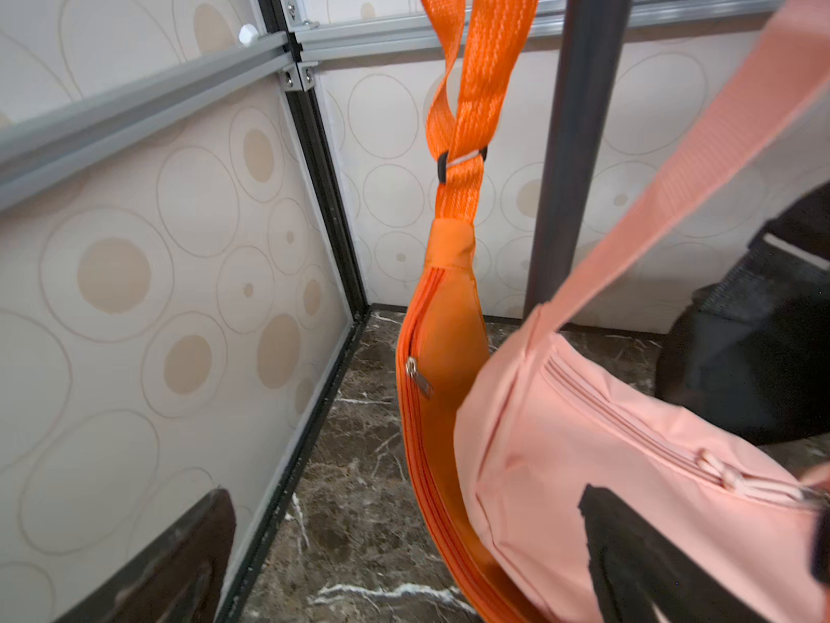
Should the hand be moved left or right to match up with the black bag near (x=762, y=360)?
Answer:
Right.
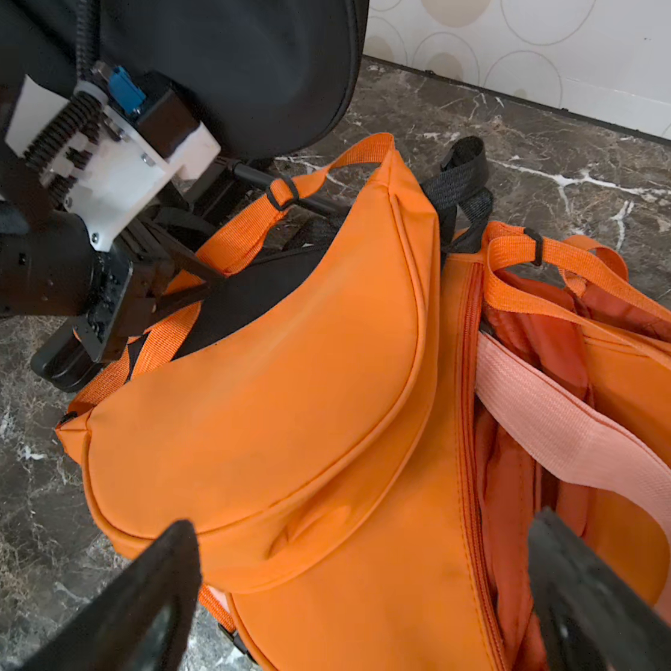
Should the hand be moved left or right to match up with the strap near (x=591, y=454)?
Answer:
Right.
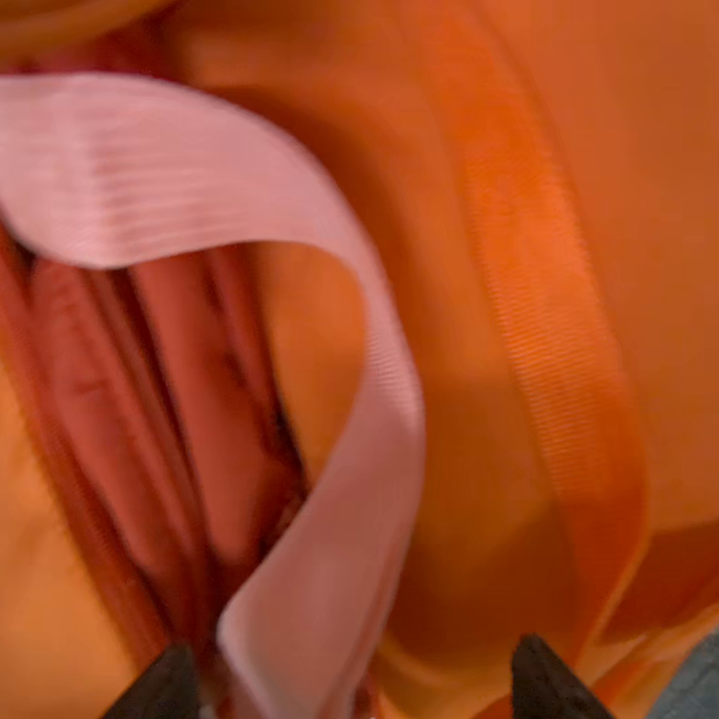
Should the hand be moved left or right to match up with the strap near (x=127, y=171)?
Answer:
Left.
